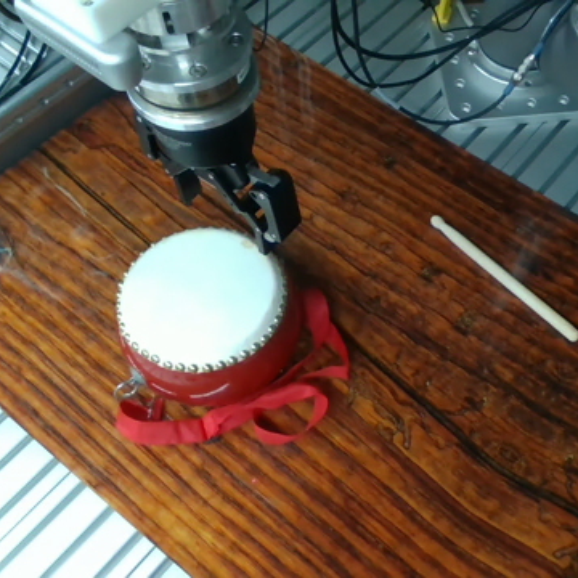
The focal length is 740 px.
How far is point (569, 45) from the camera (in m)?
0.877
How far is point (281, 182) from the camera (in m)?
0.549
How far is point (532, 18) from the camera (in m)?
0.911
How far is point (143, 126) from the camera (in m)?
0.589
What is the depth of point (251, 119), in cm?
53.5
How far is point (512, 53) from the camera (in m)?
0.970
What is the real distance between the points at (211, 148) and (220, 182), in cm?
5.0
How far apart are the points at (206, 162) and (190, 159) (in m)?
0.011
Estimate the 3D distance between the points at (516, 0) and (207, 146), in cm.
54.8
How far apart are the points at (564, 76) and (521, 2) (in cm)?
10.4
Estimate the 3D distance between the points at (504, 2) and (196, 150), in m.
0.556
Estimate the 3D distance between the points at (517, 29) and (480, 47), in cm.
8.8
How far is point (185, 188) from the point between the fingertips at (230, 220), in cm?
4.8
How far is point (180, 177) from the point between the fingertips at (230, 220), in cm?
5.6
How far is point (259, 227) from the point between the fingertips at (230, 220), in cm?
7.3
